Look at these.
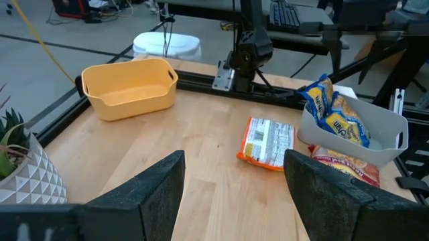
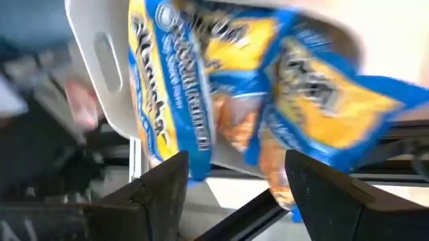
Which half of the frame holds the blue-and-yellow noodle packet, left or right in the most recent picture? right
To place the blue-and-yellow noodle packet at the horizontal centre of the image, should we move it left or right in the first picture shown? left
